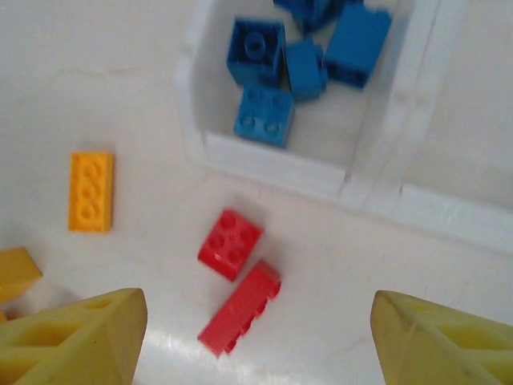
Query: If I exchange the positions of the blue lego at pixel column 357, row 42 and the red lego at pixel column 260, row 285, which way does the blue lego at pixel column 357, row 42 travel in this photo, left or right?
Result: left
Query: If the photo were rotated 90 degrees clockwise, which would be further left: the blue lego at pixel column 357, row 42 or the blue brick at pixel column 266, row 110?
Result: the blue brick
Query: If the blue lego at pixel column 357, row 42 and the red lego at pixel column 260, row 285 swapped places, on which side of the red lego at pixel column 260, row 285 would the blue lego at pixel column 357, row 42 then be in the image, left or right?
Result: left
